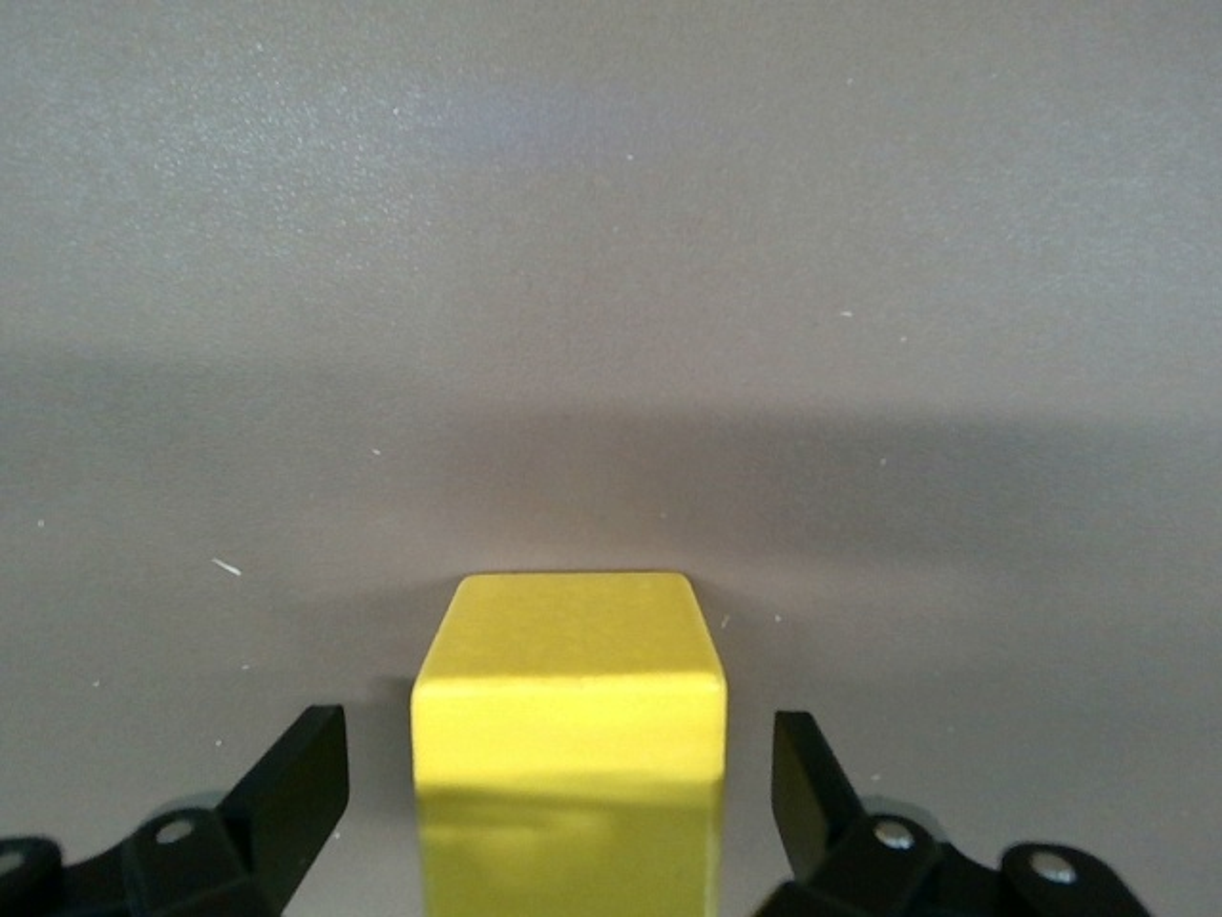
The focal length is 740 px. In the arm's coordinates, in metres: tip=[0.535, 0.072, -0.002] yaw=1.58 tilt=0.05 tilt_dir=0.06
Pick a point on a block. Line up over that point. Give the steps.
Block: pixel (569, 736)
Where the gripper would land: (567, 730)
Gap right in the image: about 0.003 m
Gap up in the image: about 0.024 m
Image right, in the arm's axes = (cos(yaw), sin(yaw)) = (cos(1.58), sin(1.58)) = (-0.009, 1.000)
Image up, in the arm's axes = (-sin(yaw), cos(yaw)) = (-1.000, -0.009)
Move = gap right * image right + gap up * image up = 0.003 * (-0.009, 1.000) + 0.024 * (-1.000, -0.009) = (-0.024, 0.003) m
New position = tip + move = (0.535, 0.072) + (-0.024, 0.003) = (0.511, 0.075) m
Length of the move = sqrt((-0.024)^2 + 0.003^2) = 0.024 m
Lined up before moving (within 0.02 m)? 0.024 >= 0.02, so no
